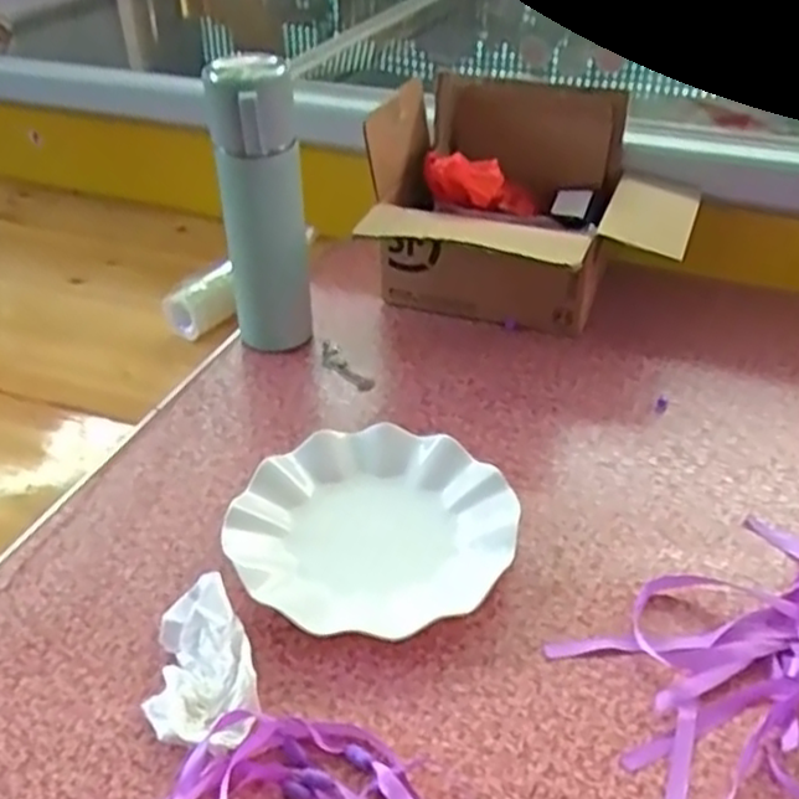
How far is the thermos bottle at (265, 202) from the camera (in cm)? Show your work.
Edges: (244, 54), (280, 351)
True size ≈ 25.0 cm
Size in the image = √((280 − 244)² + (351 − 54)²) = 299 px
Focal length ≈ 830 px
Distance = focal length × true size / size in the image = 830 × 25.0 / 299 = 69.4 cm
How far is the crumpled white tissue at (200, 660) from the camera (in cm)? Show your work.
Edges: (214, 571), (214, 745)
True size ≈ 9.9 cm
Size in the image = 745 − 571 = 174 px
Distance = focal length × true size / size in the image = 830 × 9.9 / 174 = 47.2 cm
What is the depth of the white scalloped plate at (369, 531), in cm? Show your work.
Edges: (221, 531), (518, 531)
True size ≈ 19.9 cm
Size in the image = 518 − 221 = 297 px
Distance = focal length × true size / size in the image = 830 × 19.9 / 297 = 55.6 cm
